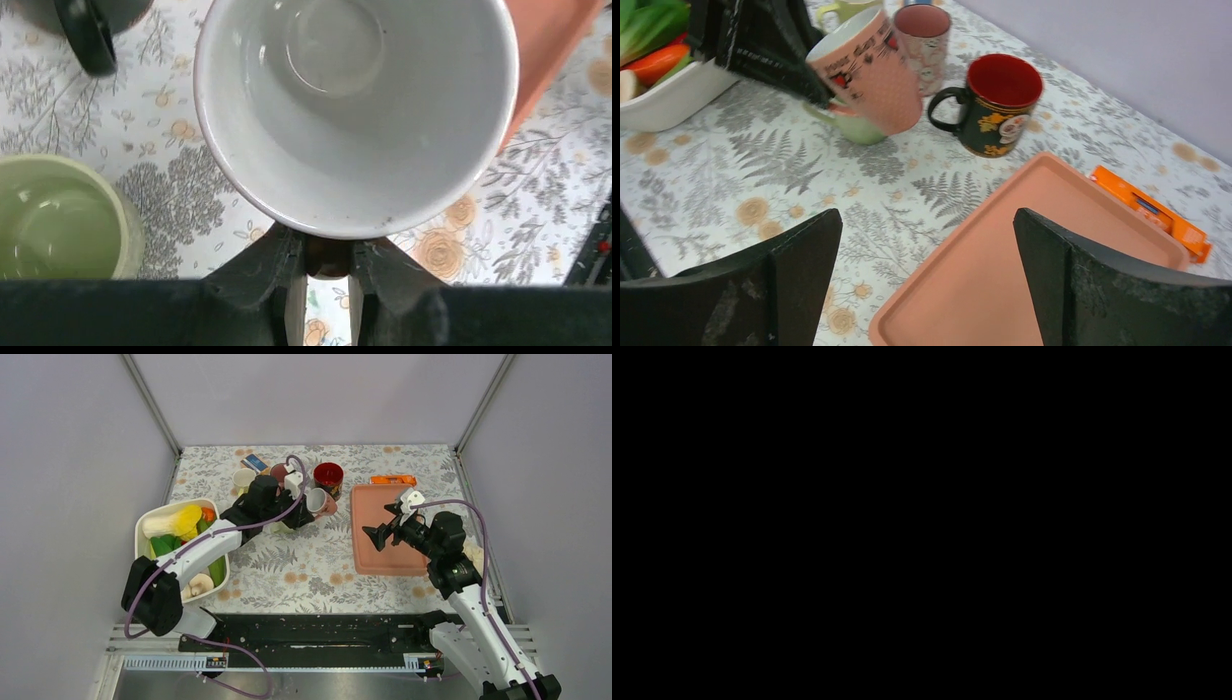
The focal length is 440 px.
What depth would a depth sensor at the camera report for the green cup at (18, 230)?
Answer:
28.2 centimeters
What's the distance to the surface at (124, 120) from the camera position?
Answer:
31.4 centimeters
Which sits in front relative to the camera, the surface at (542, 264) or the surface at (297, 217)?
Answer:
the surface at (297, 217)
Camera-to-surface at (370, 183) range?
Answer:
11.0 centimeters
